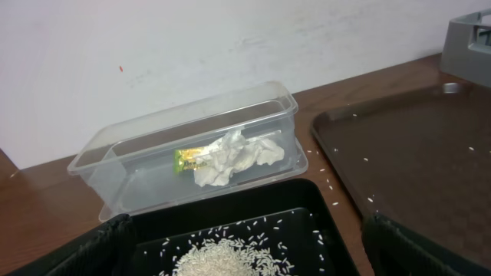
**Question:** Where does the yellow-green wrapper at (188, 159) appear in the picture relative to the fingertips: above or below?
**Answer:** In the picture, the yellow-green wrapper at (188, 159) is above the fingertips.

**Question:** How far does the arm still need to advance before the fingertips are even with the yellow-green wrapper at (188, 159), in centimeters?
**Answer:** Roughly 23.0 cm.

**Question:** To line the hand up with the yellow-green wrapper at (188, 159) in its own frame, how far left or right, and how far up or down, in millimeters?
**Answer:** The gripper should go 83 mm left and 109 mm down.

